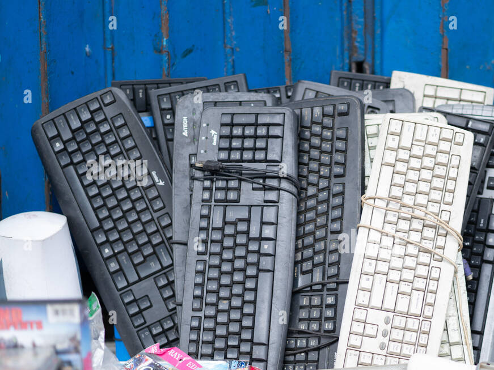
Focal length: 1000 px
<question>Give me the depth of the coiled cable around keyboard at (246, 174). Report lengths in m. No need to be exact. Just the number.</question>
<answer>1.5</answer>
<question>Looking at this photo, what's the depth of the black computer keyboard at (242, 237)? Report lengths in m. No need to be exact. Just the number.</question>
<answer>1.5</answer>
